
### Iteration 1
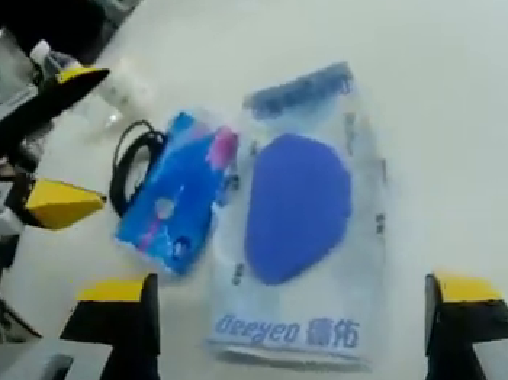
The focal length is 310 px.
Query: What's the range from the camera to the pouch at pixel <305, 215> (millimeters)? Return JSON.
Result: {"result_mm": 197}

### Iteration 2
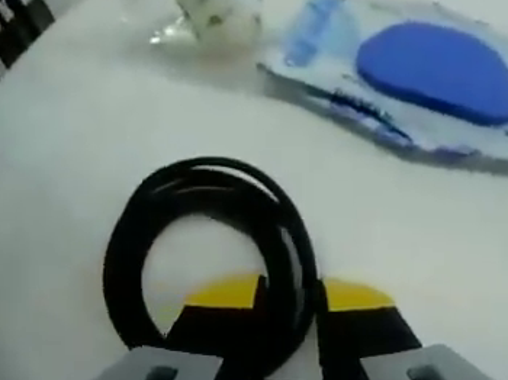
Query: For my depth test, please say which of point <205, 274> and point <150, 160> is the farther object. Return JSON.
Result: {"result": "point <150, 160>"}
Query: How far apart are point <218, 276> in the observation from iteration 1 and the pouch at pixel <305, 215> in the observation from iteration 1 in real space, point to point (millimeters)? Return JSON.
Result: {"result_mm": 75}

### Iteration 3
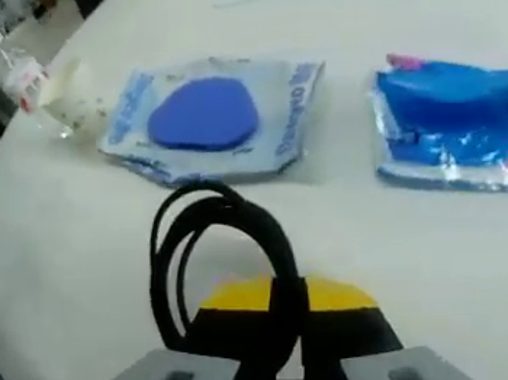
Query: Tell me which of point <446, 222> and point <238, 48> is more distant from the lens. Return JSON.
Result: {"result": "point <238, 48>"}
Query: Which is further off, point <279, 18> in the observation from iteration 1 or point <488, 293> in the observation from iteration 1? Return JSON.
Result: {"result": "point <279, 18> in the observation from iteration 1"}
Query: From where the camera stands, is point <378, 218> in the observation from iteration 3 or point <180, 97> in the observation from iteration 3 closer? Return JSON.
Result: {"result": "point <378, 218> in the observation from iteration 3"}
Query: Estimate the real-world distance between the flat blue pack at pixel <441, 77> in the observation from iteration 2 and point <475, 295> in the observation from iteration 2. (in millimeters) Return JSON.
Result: {"result_mm": 122}
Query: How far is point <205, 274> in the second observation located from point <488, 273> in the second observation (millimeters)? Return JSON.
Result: {"result_mm": 130}
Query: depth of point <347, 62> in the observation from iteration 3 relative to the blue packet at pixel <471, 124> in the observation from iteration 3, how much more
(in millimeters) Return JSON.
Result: {"result_mm": 81}
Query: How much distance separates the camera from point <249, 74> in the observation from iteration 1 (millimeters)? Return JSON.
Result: {"result_mm": 322}
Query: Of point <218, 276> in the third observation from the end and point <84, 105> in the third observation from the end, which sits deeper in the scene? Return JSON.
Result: {"result": "point <84, 105> in the third observation from the end"}
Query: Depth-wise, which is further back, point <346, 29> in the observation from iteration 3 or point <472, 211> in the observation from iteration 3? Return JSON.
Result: {"result": "point <346, 29> in the observation from iteration 3"}
